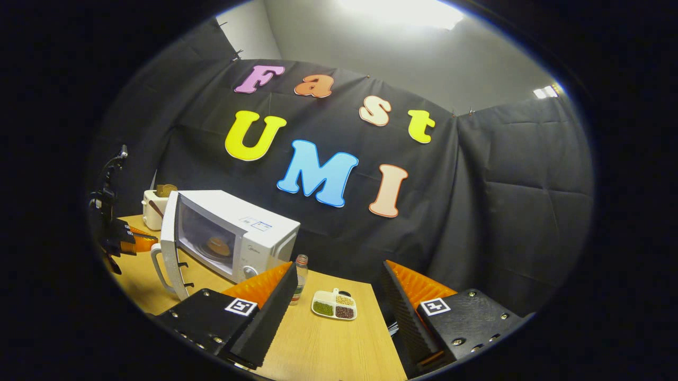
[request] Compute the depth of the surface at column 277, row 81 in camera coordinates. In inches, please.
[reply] roughly 32.1 in
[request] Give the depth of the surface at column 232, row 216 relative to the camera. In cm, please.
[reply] roughly 45.2 cm
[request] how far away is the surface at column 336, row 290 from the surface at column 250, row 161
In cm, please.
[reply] roughly 85.1 cm
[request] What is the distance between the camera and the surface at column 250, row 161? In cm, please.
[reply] roughly 82.8 cm
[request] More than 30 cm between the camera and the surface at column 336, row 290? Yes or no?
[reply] yes
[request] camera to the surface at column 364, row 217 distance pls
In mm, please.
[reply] roughly 877 mm
